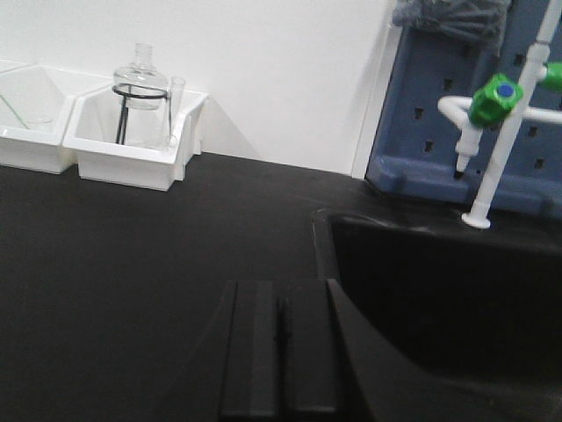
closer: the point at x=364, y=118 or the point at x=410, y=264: the point at x=410, y=264
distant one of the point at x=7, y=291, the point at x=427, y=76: the point at x=427, y=76
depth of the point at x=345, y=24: 29.6 in
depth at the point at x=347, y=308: 4.0 in
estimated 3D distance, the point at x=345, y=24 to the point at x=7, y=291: 25.0 in
